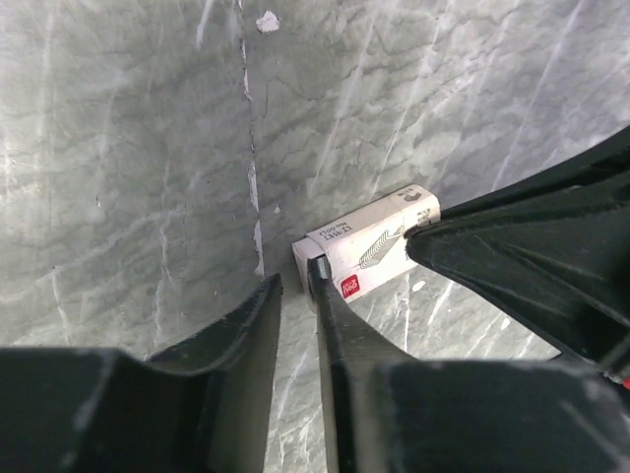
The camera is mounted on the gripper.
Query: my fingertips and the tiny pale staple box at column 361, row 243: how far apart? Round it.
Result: 3 centimeters away.
